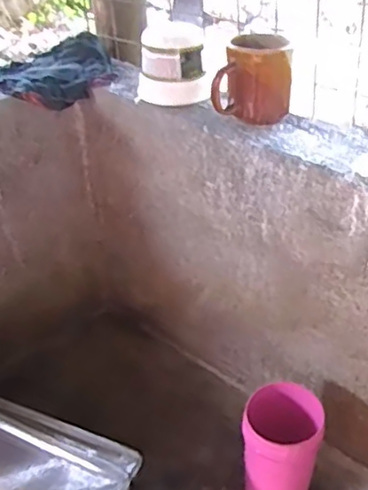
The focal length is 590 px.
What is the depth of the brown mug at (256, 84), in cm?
65.2
